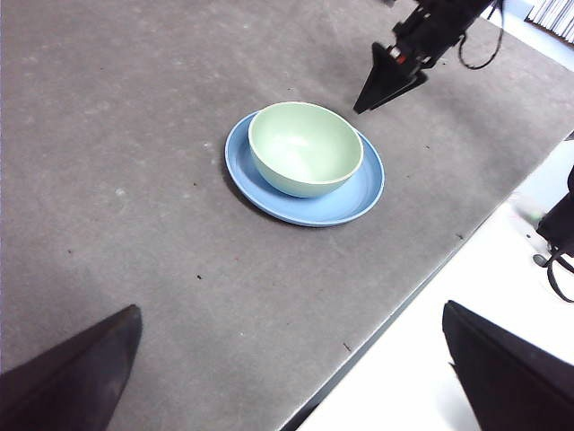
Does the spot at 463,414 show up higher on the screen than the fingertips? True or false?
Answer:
False
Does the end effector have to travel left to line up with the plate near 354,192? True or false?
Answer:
False
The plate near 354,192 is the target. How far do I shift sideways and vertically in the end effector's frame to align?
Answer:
Right 7.5 centimeters, down 7.9 centimeters
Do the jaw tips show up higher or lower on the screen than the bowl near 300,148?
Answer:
Lower
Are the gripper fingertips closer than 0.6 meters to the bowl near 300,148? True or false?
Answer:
True
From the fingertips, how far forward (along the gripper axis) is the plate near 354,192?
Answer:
37.9 centimeters
